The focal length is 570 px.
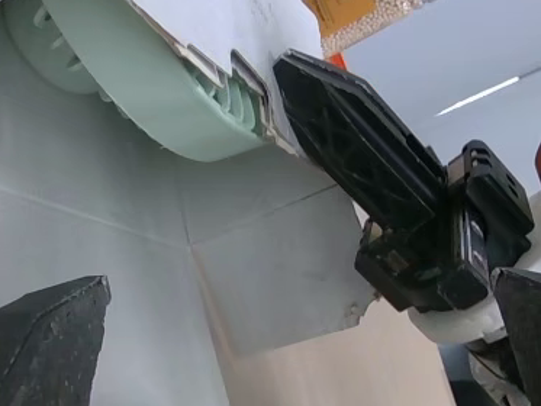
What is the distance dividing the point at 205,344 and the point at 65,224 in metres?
0.085

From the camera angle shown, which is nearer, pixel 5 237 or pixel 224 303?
pixel 5 237

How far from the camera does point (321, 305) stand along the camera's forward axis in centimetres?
23.9

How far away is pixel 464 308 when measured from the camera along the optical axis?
195 millimetres

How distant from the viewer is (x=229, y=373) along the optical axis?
26.1 cm

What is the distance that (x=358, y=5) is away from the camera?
486 mm

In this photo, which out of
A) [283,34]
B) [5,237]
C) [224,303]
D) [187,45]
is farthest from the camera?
[224,303]

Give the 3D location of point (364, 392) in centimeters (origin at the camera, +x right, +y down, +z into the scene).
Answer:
(6.9, 13.8, 40.3)

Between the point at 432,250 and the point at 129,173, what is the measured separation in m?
0.130

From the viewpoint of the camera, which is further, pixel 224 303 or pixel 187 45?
pixel 224 303

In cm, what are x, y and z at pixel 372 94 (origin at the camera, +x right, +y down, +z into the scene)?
(3.6, -3.7, 20.3)

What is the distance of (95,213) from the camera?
0.722ft

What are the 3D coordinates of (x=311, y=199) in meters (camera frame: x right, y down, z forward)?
(0.017, -0.001, 0.235)

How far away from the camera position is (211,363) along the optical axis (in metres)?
0.250

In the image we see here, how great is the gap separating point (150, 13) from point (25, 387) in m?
0.092

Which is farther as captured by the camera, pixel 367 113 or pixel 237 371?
pixel 237 371

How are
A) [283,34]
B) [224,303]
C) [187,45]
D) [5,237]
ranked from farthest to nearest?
[224,303] > [283,34] > [5,237] > [187,45]

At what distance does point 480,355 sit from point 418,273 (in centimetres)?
5.6

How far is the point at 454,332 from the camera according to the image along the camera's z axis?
0.209 metres

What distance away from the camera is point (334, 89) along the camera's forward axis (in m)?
0.194

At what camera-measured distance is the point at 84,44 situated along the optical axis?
151 mm

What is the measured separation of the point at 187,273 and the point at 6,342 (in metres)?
0.195

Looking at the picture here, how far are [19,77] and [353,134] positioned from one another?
12.1cm
